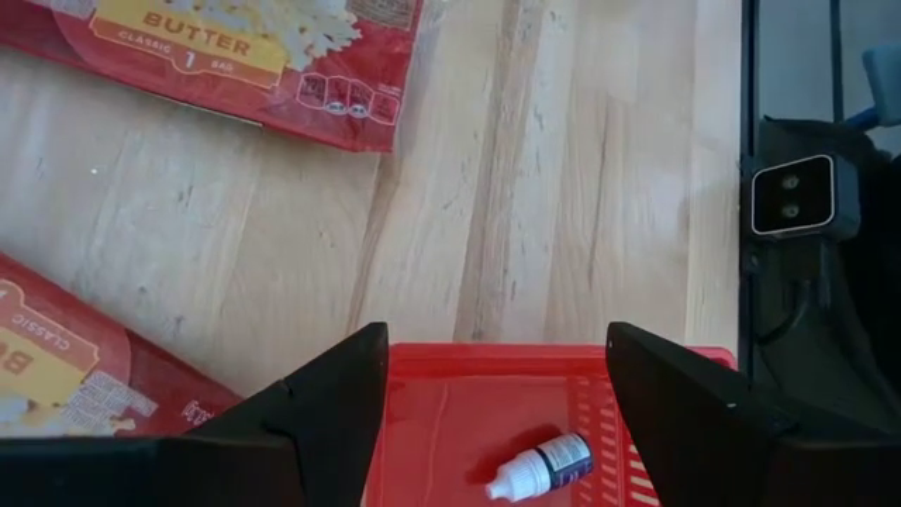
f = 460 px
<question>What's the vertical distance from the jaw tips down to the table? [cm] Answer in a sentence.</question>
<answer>The tips are 9.1 cm up.</answer>
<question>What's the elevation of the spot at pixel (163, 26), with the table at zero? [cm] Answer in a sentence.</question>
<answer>It's 1.6 cm up.</answer>
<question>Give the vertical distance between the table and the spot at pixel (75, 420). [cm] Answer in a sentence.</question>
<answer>Its height is 1.9 cm.</answer>
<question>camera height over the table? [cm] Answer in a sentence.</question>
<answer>The camera is at 19.0 cm.</answer>
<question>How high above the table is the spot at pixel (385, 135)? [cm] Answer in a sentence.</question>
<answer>Its height is 1.9 cm.</answer>
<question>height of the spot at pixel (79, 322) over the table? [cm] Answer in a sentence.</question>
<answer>Its height is 1.8 cm.</answer>
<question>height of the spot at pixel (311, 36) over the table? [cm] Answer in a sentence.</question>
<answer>It's 1.7 cm up.</answer>
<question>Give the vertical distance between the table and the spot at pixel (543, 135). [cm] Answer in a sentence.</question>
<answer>Its height is 0.0 cm.</answer>
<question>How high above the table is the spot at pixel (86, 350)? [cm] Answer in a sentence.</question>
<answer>Its height is 2.0 cm.</answer>
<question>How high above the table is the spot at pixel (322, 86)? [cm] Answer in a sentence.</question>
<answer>It's 1.9 cm up.</answer>
